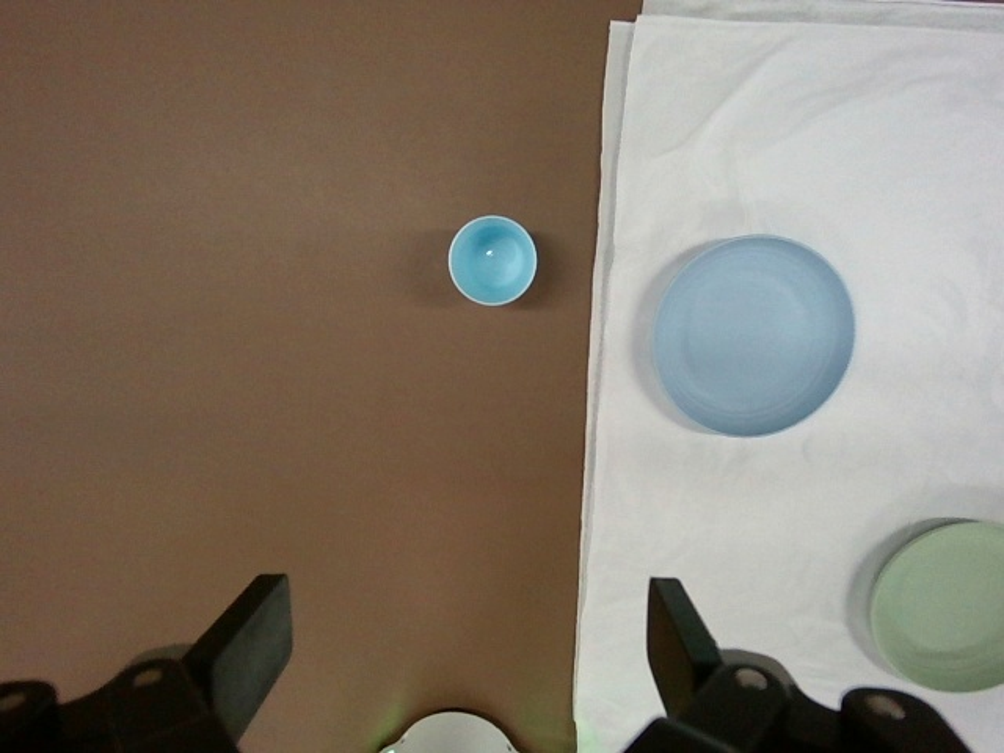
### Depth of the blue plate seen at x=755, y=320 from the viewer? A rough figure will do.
60 cm.

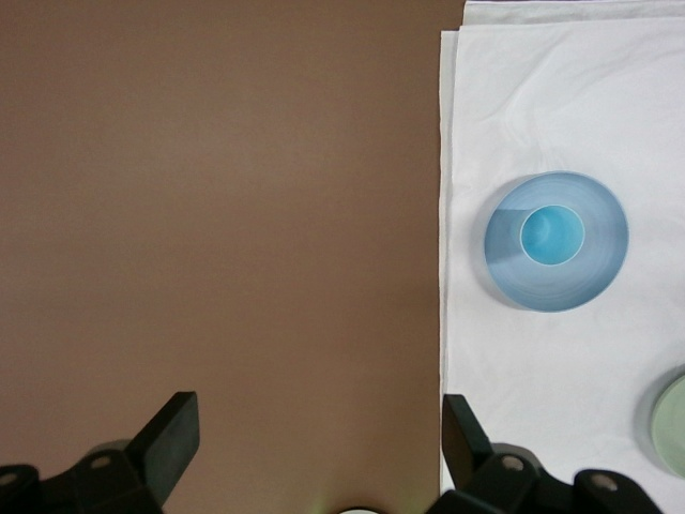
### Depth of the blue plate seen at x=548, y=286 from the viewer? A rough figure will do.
60 cm.

